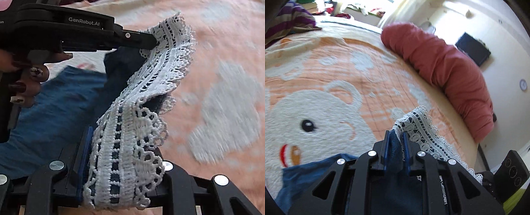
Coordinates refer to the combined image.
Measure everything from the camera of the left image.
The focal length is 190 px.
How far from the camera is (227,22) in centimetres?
37.0

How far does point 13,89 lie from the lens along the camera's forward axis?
5.84 inches

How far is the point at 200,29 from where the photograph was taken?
370mm

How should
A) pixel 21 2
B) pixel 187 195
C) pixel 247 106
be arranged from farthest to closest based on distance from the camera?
pixel 247 106, pixel 21 2, pixel 187 195

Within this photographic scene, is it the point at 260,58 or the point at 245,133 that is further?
the point at 260,58

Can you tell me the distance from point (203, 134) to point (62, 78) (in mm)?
244

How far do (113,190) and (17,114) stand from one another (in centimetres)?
14.3

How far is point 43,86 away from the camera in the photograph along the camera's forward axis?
0.999 feet

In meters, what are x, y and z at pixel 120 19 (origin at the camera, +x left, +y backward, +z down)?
(0.029, -0.498, -0.256)

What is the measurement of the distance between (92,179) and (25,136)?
0.678 feet

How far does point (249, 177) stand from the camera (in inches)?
5.70

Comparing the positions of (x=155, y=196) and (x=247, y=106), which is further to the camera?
(x=247, y=106)

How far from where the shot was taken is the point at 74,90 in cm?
28.3

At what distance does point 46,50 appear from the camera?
15.7cm

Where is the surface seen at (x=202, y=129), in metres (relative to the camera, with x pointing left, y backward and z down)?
(-0.082, -0.204, 0.026)

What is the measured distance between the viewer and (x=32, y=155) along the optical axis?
20.4cm

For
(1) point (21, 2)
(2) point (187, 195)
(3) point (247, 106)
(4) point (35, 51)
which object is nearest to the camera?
(2) point (187, 195)

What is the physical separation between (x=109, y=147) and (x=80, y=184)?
0.076 feet

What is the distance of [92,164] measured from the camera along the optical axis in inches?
3.28

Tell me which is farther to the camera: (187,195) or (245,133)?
(245,133)

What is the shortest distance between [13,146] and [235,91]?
0.32 metres

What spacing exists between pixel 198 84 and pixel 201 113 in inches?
2.27

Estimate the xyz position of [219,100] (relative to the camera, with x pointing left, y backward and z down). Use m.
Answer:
(-0.116, -0.228, -0.007)
